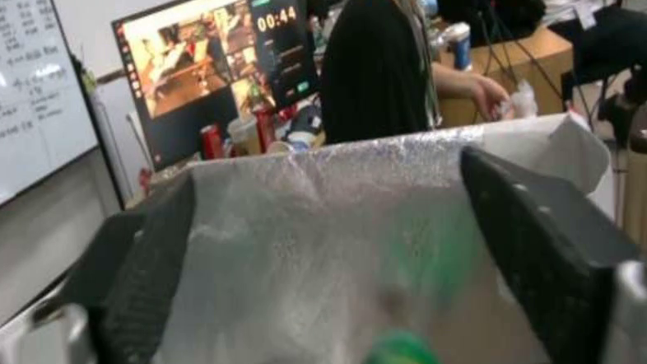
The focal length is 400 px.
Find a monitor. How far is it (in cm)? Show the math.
Location: (223, 53)
Opposite edges: (132, 96), (306, 39)
Span in the image = √((306 - 132)² + (96 - 39)²) = 183 px
Physical span ≈ 59.9 cm
Depth = focal length × physical span / span in the image = 400 × 59.9 / 183 = 130.9 cm
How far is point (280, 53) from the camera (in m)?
1.382
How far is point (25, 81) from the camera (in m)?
2.255
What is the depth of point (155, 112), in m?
1.218
